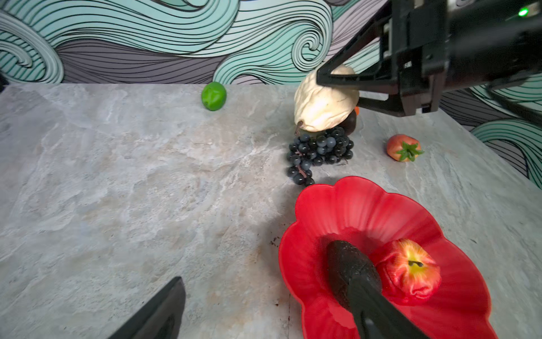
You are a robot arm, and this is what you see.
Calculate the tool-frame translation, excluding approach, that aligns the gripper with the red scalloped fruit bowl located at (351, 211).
right 5.3in, then down 4.1in
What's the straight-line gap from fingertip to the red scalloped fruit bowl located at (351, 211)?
10.0in
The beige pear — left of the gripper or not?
no
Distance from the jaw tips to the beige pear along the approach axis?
6.0in
